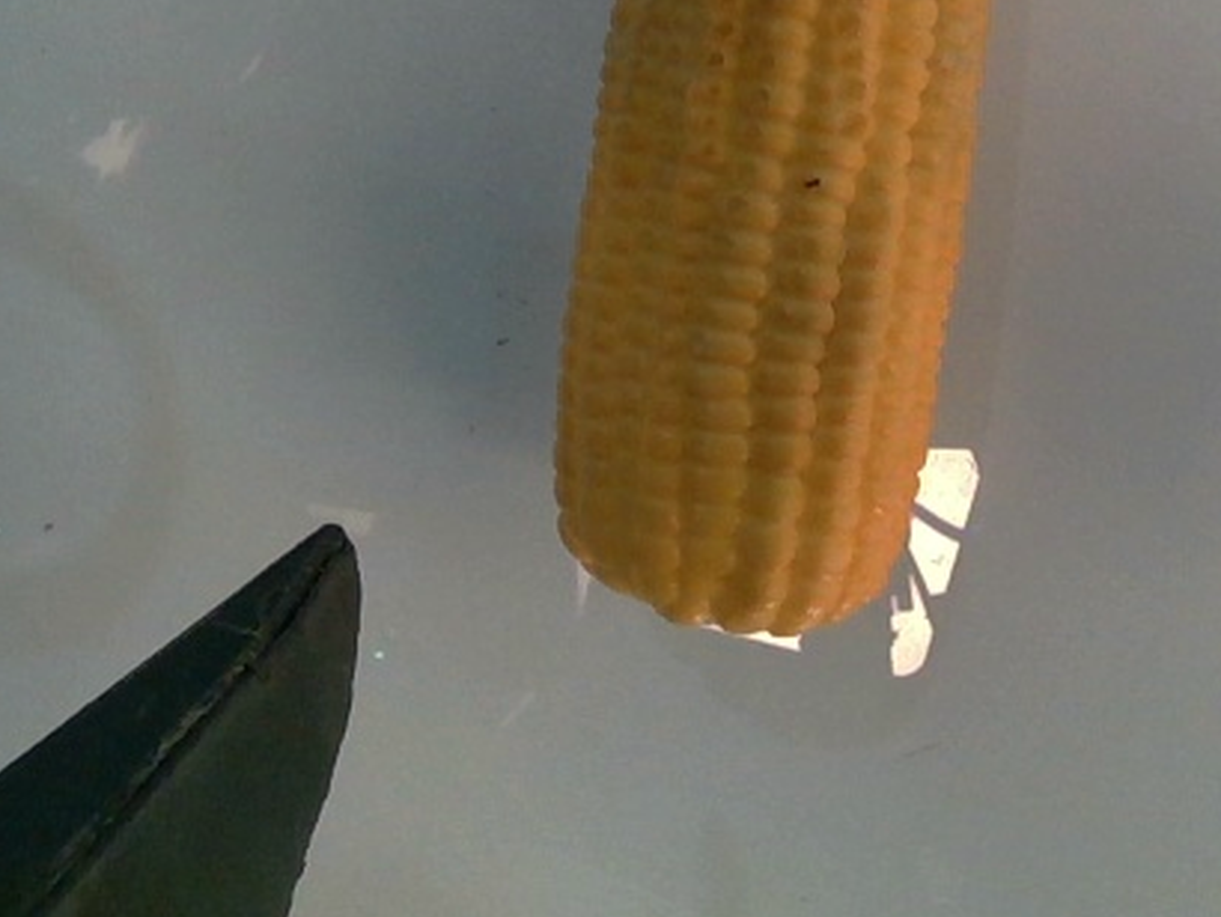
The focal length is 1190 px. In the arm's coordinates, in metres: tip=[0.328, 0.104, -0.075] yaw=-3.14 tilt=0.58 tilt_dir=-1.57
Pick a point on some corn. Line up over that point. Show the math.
Corn: at (793, 90)
Where the gripper would land: (809, 517)
Offset right in the picture ~ -0.003 m
Offset up in the picture ~ 0.051 m
Picture right, in the arm's axes = (cos(yaw), sin(yaw)) = (cos(-3.14), sin(-3.14)) = (-1.000, -0.002)
Picture up, in the arm's axes = (-sin(yaw), cos(yaw)) = (0.002, -1.000)
Move = offset right * picture right + offset up * picture up = -0.003 * (-1.000, -0.002) + 0.051 * (0.002, -1.000) = (0.003, -0.051) m
New position = tip + move = (0.328, 0.104) + (0.003, -0.051) = (0.331, 0.053) m
Distance to move = sqrt(0.003**2 + (-0.051)**2) = 0.051 m
Lined up to begin with (within 0.02 m)? 0.051 >= 0.02, so no
